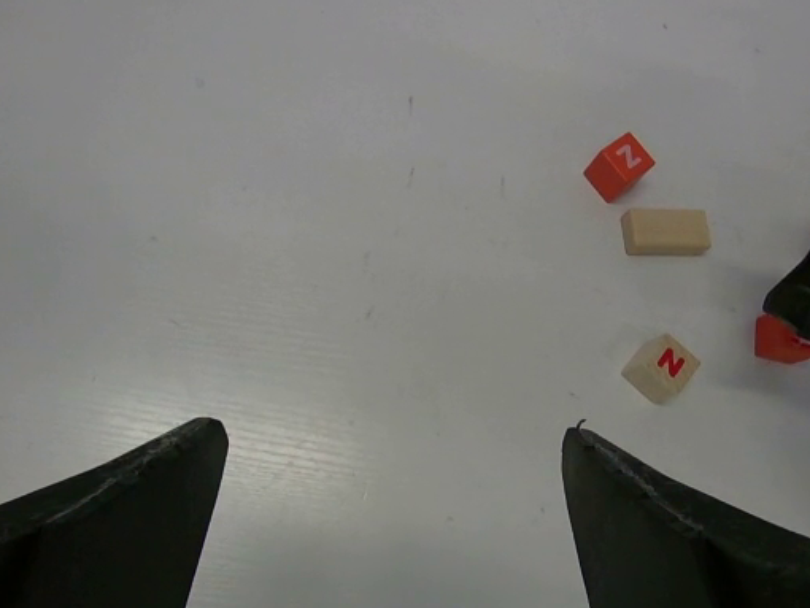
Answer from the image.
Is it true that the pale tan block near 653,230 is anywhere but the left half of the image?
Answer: yes
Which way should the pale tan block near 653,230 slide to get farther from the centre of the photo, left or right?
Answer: right
